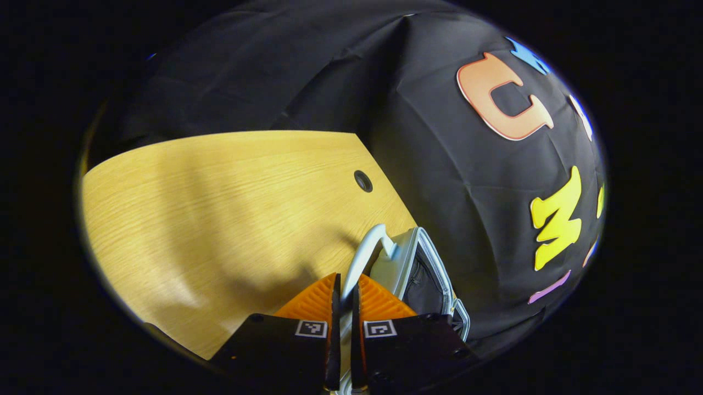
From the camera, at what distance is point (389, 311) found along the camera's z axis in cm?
8.1

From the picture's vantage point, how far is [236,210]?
123 mm

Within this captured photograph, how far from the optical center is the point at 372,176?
36.3 cm

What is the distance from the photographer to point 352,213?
0.245 meters

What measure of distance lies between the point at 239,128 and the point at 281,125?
0.134 m

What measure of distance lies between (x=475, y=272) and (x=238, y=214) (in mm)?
614

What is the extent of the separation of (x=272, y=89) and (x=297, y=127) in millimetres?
171

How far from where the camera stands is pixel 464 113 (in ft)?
0.938

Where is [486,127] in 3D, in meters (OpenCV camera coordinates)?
(0.313, -0.188, 0.274)

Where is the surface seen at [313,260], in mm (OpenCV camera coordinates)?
(-36, 68, 159)

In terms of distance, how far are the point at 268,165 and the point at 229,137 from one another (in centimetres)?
5.9

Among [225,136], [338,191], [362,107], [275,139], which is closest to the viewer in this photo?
[225,136]

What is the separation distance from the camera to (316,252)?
16.6 centimetres

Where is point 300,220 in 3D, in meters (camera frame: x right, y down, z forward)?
(-0.051, 0.025, 0.172)

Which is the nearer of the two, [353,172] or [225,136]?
[225,136]

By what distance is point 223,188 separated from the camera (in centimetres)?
12.1

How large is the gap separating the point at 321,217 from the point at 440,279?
23.6 cm

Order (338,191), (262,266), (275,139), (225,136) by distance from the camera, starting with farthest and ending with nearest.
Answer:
(338,191)
(275,139)
(225,136)
(262,266)

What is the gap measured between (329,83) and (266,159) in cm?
36.5

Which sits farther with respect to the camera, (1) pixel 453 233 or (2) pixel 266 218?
(1) pixel 453 233

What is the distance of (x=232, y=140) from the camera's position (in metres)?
0.145

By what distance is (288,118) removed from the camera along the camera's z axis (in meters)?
0.454

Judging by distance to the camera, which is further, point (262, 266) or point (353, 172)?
point (353, 172)
